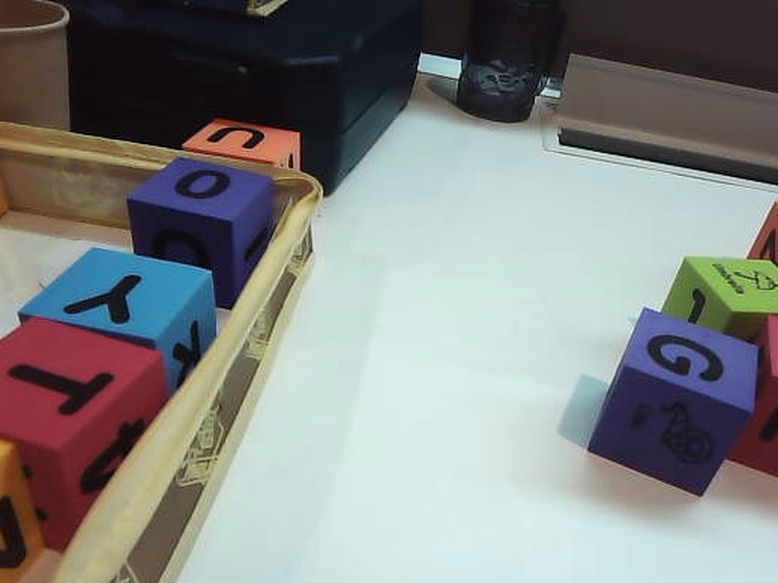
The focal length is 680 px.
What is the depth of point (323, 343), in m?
0.332
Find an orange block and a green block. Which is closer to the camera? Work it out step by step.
Orange block: pixel (275, 146), depth ≈ 38.2 cm
Green block: pixel (721, 293), depth ≈ 32.9 cm
Compare the depths: 32.9 < 38.2
Closer to the camera: green block
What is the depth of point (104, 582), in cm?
17.1
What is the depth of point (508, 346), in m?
0.355
